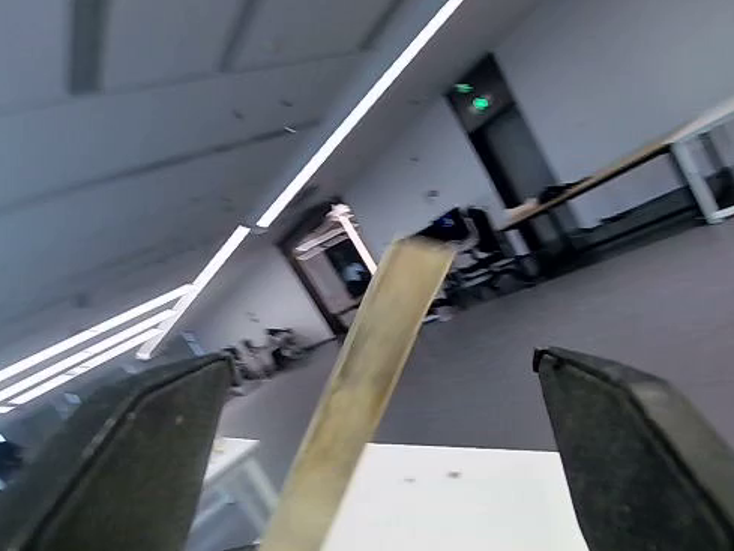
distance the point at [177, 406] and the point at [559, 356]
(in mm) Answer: 71 mm
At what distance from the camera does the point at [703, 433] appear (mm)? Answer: 56 mm
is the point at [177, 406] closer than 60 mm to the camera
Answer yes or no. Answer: no
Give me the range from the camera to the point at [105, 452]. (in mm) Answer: 60 mm
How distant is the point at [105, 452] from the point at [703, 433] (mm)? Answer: 78 mm
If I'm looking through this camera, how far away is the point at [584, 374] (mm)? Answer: 76 mm
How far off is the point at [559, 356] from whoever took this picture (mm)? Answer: 89 mm
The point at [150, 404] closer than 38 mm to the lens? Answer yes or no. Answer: no
